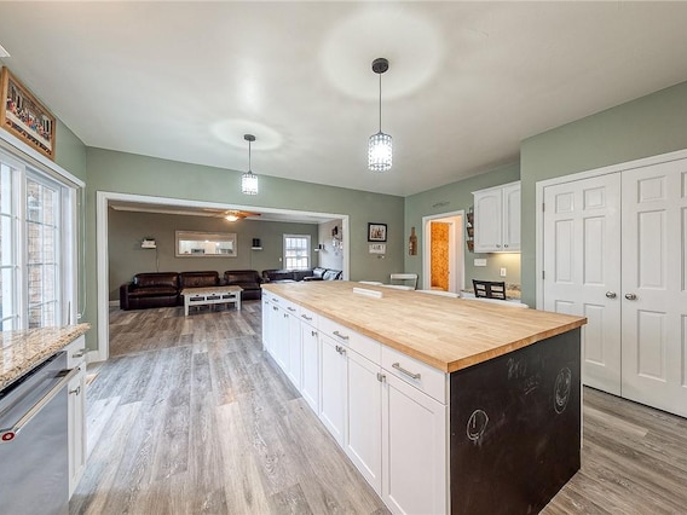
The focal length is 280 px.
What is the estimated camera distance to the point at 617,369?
2.36 m

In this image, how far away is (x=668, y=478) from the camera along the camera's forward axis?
4.90 feet

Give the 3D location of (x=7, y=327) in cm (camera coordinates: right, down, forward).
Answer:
(-250, 52, 219)

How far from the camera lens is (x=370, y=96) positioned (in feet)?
7.41

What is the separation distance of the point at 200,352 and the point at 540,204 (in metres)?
4.42

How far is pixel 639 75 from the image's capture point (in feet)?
6.39

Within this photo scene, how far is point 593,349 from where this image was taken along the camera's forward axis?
253cm

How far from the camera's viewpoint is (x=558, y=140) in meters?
2.74

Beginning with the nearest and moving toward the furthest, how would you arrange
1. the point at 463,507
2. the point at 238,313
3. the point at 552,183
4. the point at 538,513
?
the point at 463,507, the point at 538,513, the point at 552,183, the point at 238,313

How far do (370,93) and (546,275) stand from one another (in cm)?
251

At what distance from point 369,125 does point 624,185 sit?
7.59 feet

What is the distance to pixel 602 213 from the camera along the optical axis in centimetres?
245

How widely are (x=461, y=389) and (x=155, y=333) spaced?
5.12m

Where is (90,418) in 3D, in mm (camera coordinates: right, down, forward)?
(-1898, 1215, 2178)

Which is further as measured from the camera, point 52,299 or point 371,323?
point 52,299

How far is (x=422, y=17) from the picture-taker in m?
1.49

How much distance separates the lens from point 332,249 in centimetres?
873

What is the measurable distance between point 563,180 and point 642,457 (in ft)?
7.51

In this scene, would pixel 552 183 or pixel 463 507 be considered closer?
pixel 463 507

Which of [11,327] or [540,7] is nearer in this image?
[540,7]

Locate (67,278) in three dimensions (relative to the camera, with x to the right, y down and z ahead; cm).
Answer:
(-294, 23, 310)

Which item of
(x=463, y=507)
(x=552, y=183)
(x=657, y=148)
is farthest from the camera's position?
(x=552, y=183)

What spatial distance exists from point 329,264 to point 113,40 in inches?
297
